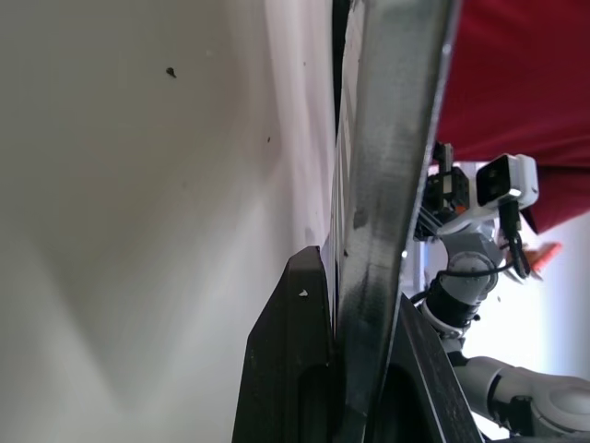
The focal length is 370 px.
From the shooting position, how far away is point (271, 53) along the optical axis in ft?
0.882

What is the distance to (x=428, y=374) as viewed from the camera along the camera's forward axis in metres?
0.062

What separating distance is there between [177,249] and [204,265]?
0.024 meters

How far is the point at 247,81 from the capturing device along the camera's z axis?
224 mm

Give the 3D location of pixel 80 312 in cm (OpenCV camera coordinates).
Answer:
(-5.9, 2.5, 10.0)

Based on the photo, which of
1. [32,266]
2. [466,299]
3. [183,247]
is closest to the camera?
[32,266]

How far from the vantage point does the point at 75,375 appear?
0.098m

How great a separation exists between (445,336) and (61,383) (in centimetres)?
44.3

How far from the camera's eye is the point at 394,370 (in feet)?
0.209

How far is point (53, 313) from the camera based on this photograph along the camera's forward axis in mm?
92

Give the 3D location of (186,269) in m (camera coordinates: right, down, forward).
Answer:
(-0.045, 0.020, 0.153)

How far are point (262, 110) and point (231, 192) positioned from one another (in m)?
0.081

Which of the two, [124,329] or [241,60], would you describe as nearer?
[124,329]

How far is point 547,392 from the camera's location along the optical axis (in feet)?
1.192

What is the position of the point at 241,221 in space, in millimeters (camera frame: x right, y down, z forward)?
(-32, -1, 214)

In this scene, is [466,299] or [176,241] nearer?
[176,241]

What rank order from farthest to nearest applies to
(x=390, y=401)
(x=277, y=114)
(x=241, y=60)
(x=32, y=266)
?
(x=277, y=114)
(x=241, y=60)
(x=32, y=266)
(x=390, y=401)

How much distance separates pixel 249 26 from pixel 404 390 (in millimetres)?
226

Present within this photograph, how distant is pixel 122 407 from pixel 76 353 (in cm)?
2.9

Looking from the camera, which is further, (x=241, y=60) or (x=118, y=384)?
(x=241, y=60)

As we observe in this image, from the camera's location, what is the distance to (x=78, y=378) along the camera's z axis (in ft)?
0.326

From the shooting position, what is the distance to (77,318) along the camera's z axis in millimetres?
99
